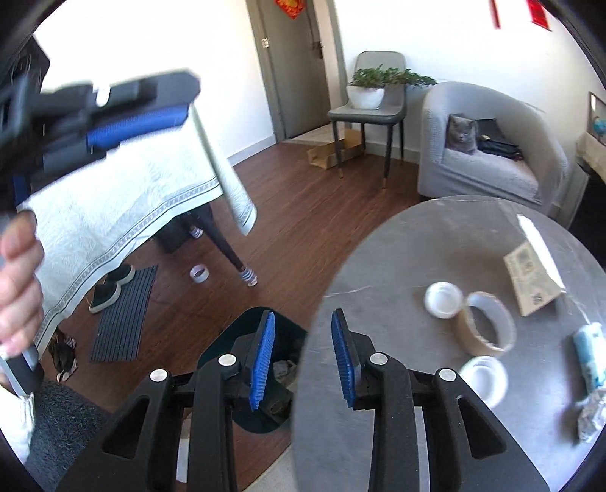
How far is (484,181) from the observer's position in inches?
27.49

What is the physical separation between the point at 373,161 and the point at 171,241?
1.422m

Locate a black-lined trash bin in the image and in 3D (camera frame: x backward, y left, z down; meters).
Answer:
(280, 367), at (-0.619, 0.064, 0.326)

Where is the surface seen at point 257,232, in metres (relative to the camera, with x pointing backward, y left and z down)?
(-1.129, 0.222, -0.110)

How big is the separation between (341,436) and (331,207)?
1.139m

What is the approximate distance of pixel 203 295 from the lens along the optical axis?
2.941 ft

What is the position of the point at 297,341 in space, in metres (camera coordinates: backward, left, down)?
(-0.503, 0.011, 0.195)

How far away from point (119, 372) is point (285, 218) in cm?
109.6

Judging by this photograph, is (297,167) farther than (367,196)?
Yes

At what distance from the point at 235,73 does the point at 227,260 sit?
1.689 meters

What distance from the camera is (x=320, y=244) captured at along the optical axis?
100.1 centimetres

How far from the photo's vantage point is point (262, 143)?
81.26 inches

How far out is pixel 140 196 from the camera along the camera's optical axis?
16.34 inches

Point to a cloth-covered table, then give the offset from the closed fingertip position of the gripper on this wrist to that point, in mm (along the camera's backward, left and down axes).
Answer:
(113,196), offset (-231, 400, -160)

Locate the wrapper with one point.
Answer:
[589, 355]

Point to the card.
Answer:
(532,282)

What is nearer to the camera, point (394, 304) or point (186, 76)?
point (186, 76)

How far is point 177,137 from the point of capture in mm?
414

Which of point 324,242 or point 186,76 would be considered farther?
point 324,242

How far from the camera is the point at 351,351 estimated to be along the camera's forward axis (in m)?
0.080

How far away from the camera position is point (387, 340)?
15.5 cm

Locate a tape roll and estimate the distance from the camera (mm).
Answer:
(486,323), 141 mm

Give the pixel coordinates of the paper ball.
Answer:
(591,414)
